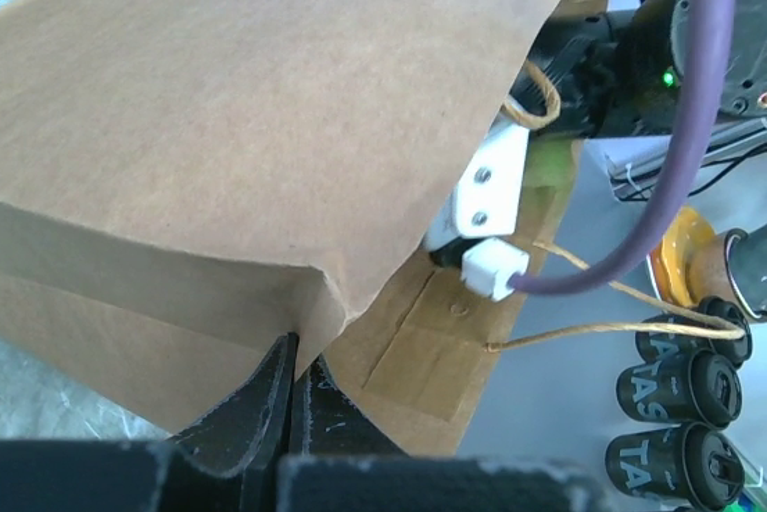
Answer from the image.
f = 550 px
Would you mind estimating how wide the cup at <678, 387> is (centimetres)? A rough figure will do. 8 cm
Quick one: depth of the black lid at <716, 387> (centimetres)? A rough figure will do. 57 cm
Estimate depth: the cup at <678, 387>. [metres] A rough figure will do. 0.58 m
